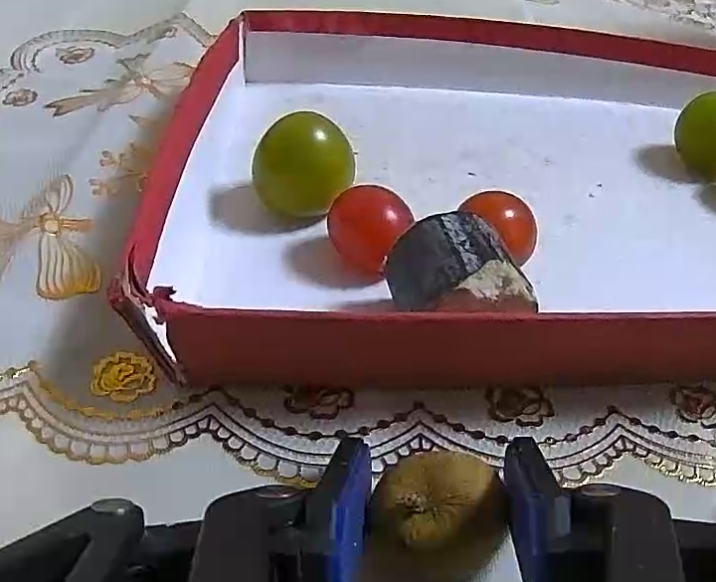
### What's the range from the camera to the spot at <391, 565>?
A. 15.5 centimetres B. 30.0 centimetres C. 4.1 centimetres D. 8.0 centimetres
A. 15.5 centimetres

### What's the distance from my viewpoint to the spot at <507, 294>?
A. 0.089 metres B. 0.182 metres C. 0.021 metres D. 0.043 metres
B. 0.182 metres

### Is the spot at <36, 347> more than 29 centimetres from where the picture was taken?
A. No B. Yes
A. No

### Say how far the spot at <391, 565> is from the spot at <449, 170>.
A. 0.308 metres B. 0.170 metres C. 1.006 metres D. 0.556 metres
B. 0.170 metres

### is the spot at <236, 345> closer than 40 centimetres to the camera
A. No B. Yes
B. Yes

